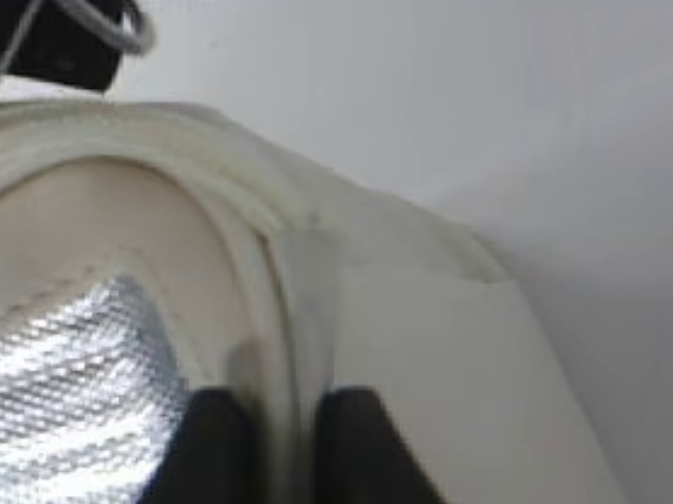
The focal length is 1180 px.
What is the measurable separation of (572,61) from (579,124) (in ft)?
0.04

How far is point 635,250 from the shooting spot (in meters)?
0.23

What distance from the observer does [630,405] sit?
22.9 centimetres

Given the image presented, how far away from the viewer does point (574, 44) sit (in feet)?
0.76

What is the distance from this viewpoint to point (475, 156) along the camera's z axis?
0.24 metres

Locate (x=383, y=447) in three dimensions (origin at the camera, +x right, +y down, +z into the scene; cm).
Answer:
(0.4, 1.7, 10.4)

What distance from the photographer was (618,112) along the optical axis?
0.747 feet

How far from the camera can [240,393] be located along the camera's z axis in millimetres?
115

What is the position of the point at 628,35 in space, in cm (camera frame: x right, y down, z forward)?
(5.5, -4.1, 22.8)

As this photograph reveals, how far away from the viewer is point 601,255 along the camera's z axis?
22.9 cm

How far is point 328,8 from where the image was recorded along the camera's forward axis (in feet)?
0.83

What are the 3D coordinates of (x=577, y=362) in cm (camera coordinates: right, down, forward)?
(4.7, 2.1, 23.3)

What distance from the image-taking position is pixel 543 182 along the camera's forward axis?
0.764 ft
